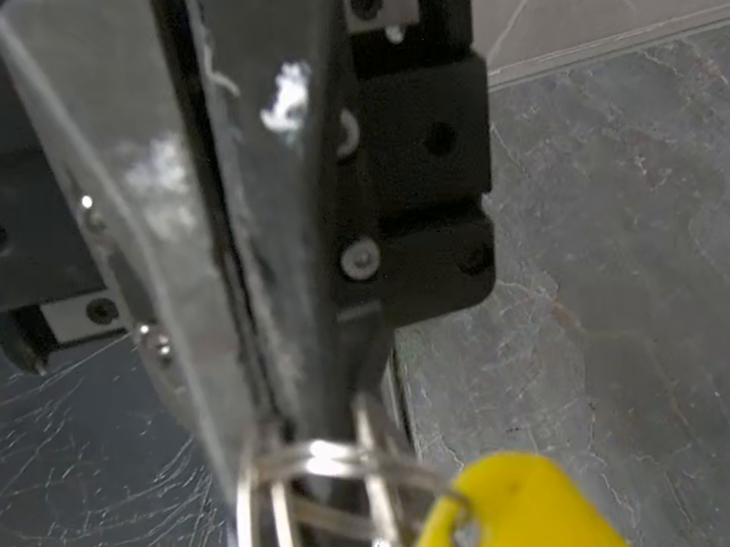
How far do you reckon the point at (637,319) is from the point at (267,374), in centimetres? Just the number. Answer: 43.4
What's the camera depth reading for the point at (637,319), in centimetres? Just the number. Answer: 46.7
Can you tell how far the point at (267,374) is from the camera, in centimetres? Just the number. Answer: 8.9
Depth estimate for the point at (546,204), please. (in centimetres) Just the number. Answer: 55.1
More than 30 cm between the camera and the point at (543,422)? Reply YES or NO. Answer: YES
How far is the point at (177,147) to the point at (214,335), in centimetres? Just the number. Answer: 2.4
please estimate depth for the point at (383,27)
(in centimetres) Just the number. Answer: 12.6
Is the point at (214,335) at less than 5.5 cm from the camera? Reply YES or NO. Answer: NO
